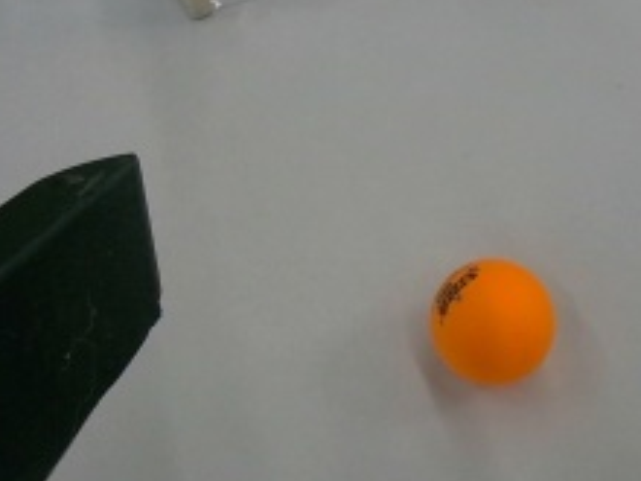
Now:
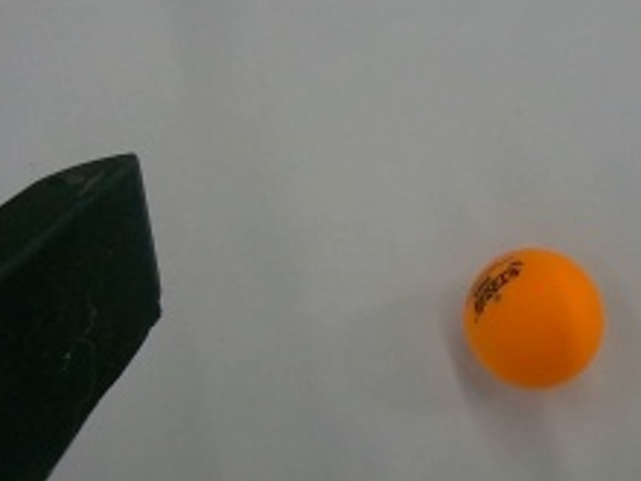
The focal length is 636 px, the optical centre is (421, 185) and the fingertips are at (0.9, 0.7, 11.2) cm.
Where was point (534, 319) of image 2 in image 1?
[493, 315]
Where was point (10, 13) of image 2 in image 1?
out of view
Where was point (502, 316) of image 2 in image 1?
[464, 313]
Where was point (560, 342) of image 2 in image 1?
[518, 337]
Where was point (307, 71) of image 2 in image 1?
[274, 130]
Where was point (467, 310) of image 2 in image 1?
[432, 315]
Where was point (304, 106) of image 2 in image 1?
[272, 159]
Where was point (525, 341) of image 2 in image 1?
[486, 336]
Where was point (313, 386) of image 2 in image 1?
[287, 401]
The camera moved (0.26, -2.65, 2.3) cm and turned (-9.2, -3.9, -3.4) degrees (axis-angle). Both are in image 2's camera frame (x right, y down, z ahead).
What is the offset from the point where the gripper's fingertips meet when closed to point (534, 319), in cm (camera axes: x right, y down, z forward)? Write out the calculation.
Match in image 1: (493, 315)
Lens distortion: small
With the camera's turn undone = (493, 315) rotated by (9.2, 3.9, 3.4) degrees = (531, 217)
Shift in y = 217 - 319 = -102 px
Pixels from centre = 217 - 185 = 32 px
Depth = (focal length * move down - pixels from centre * move ahead) / shift = (636 * (-2.65) - 32 * 2.3) / (-102) = (-1685.4 - 73.6) / (-102) = -1759 / (-102) = 17.2 cm
Right of the camera = (x - centre x) * depth / focal length = (534 - 421) * 17.2 / 636 = 3.1 cm
Down from the camera = (y - centre y) * depth / focal length = (319 - 185) * 17.2 / 636 = 3.6 cm
Offset = (right, down, depth) - fingertips = (3.1, 3.6, 17.2) - (0.9, 0.7, 11.2) = (2.2, 2.9, 6.0) cm
Between the fingers? no
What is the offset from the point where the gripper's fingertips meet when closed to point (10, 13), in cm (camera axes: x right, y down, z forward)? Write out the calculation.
Match in image 1: out of view, so can't triangulate
Depth by eye: about 26.8 cm
Right of the camera: about -17.5 cm
Down from the camera: about -7.4 cm
Offset = (right, down, depth) - fingertips = (-17.5, -7.4, 26.8) - (0.9, 0.7, 11.2) = (-18.4, -8.1, 15.6) cm
Between the fingers? no
